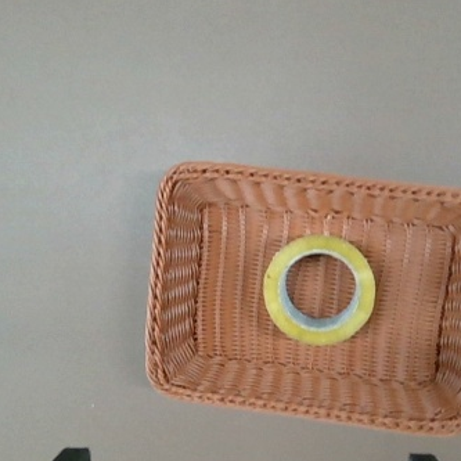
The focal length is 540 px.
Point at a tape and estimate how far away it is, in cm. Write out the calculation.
Position in the image: (312, 330)
Edge pixels: (263, 290), (374, 290)
Span in pixels = 374 - 263 = 111 px
Physical span ≈ 11.1 cm
Depth = focal length * physical span / span in pixels = 540 * 11.1 / 111 = 54.0 cm
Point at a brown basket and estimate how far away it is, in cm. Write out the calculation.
Position in the image: (410, 371)
Edge pixels: (309, 415), (336, 176)
Span in pixels = sqrt((336 - 309)^2 + (415 - 176)^2) = 241 px
Physical span ≈ 24.2 cm
Depth = focal length * physical span / span in pixels = 540 * 24.2 / 241 = 54.2 cm
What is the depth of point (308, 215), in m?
0.58
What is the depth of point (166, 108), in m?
0.59
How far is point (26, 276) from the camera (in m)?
0.62
